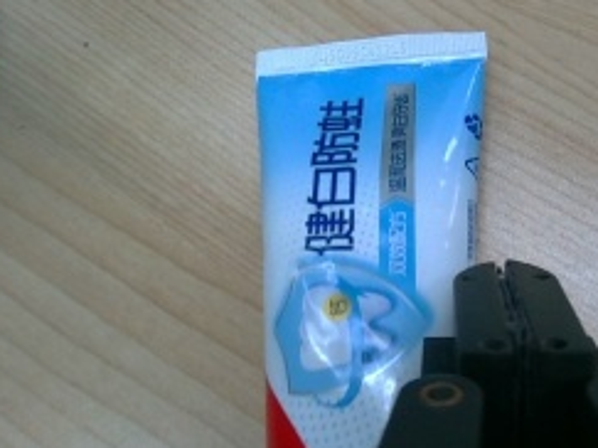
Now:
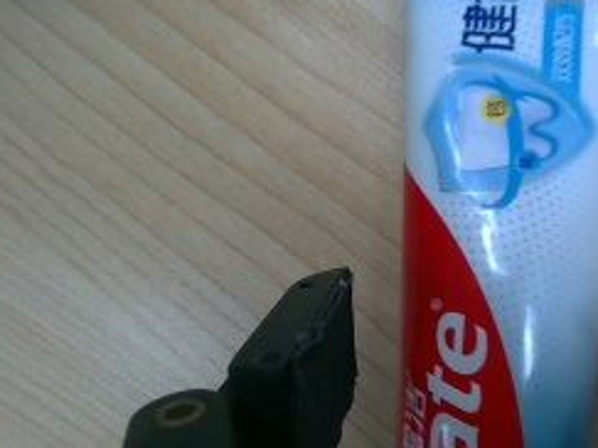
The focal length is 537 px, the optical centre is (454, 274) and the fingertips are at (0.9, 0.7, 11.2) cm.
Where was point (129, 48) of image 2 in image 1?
[25, 267]
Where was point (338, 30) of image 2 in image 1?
[216, 233]
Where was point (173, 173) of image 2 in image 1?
[63, 383]
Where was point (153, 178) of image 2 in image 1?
[43, 389]
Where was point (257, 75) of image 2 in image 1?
[143, 281]
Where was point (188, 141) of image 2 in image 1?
[78, 350]
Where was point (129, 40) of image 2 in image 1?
[26, 260]
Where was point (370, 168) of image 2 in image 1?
[250, 360]
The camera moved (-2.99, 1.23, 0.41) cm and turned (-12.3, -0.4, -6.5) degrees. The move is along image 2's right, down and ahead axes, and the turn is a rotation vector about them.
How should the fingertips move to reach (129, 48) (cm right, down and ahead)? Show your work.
In image 1: (25, 267)
Lens distortion: small
With the camera's turn undone = (25, 267) rotated by (12.3, 0.4, 6.5) degrees = (26, 100)
Shift in x = 26 - 129 = -103 px
Pixels from centre = 26 - 454 = -428 px
Depth = (focal length × move right - pixels from centre × move ahead) / shift = (537 × (-2.99) - (-428) × 0.41) / (-103) = (-1605.63 - (-175.48)) / (-103) = -1430.15 / (-103) = 13.9 cm
Right of the camera ≈ -8.5 cm
Down from the camera ≈ -6.0 cm
Offset = (right, down, depth) - fingertips = (-8.5, -6.0, 13.9) - (0.9, 0.7, 11.2) = (-9.4, -6.7, 2.7) cm
Between the fingers? no
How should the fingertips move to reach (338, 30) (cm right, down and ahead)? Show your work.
In image 1: (216, 233)
Lens distortion: small
With the camera's turn undone = (216, 233) rotated by (12.3, 0.4, 6.5) degrees = (223, 86)
Shift in x = 223 - 338 = -115 px
Pixels from centre = 223 - 454 = -231 px
Depth = (focal length × move right - pixels from centre × move ahead) / shift = (537 × (-2.99) - (-231) × 0.41) / (-115) = (-1605.63 - (-94.71)) / (-115) = -1510.92 / (-115) = 13.1 cm
Right of the camera = (x - centre x) × depth / focal length = (338 - 454) × 13.1 / 537 = -2.8 cm
Down from the camera = (y - centre y) × depth / focal length = (30 - 274) × 13.1 / 537 = -6.0 cm
Offset = (right, down, depth) - fingertips = (-2.8, -6.0, 13.1) - (0.9, 0.7, 11.2) = (-3.7, -6.7, 1.9) cm
Between the fingers? no
